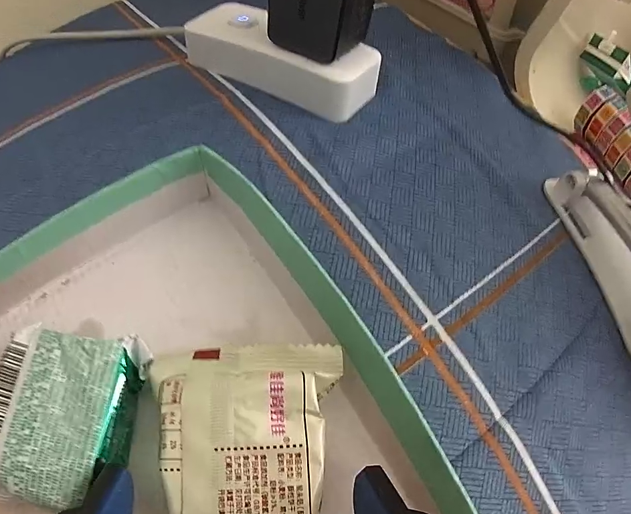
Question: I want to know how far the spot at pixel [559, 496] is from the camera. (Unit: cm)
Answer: 13.0

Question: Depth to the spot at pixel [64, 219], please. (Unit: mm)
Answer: 141

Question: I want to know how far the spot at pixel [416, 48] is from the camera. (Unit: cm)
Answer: 28.2

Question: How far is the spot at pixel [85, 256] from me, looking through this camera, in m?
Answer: 0.158

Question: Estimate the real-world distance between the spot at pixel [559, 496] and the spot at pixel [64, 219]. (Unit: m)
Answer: 0.233

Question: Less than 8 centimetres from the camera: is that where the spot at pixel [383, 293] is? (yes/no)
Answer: no

